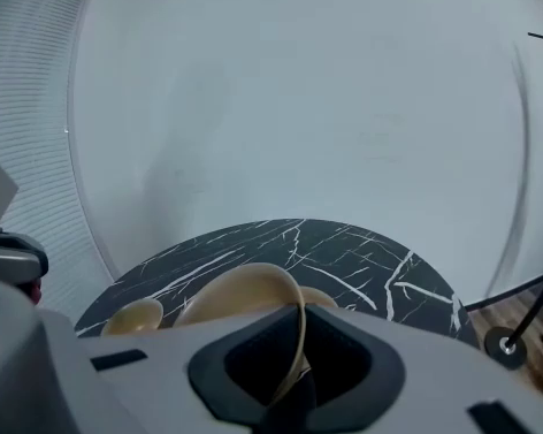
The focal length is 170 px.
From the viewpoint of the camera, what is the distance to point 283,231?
54.2 cm

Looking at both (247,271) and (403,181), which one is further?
(403,181)

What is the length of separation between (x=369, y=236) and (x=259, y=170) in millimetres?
433

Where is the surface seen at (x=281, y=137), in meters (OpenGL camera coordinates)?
(0.028, 0.274, -0.569)

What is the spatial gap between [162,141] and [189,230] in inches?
16.56

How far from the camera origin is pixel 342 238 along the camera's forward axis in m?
0.423

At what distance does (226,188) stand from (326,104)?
0.472m

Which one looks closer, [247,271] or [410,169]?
[247,271]

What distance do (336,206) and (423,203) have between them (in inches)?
13.36

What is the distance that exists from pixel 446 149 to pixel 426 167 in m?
0.114

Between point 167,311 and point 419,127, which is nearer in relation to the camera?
point 167,311

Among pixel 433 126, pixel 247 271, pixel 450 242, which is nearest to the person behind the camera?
pixel 247 271

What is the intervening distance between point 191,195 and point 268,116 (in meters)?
0.448

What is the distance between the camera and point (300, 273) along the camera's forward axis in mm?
330

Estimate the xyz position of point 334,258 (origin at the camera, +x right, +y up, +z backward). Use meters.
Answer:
(0.134, -0.090, -0.351)

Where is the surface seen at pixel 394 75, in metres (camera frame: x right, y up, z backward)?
(0.382, 0.479, -0.391)

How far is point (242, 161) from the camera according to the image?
63.3 centimetres

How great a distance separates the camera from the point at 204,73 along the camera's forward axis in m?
0.559

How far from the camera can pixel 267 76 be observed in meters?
0.513

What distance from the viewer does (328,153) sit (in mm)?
541

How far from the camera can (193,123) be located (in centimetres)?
63.9

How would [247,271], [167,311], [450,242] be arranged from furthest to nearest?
1. [450,242]
2. [167,311]
3. [247,271]

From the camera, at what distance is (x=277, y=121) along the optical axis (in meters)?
0.556
